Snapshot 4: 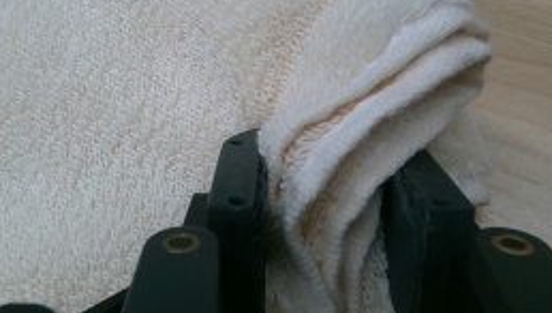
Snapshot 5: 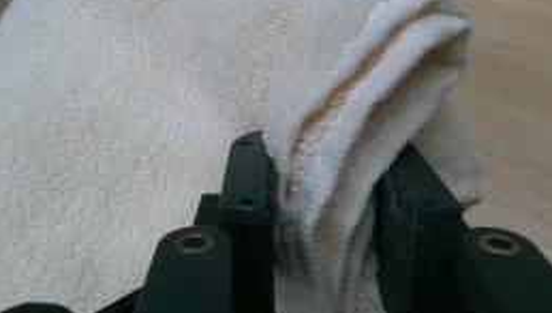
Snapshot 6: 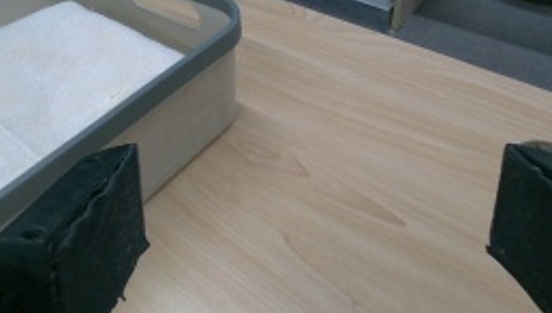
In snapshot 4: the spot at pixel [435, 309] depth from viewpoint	3.0 inches
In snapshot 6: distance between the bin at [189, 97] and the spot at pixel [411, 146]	6.4 inches
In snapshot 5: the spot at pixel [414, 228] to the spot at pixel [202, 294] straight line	1.3 inches
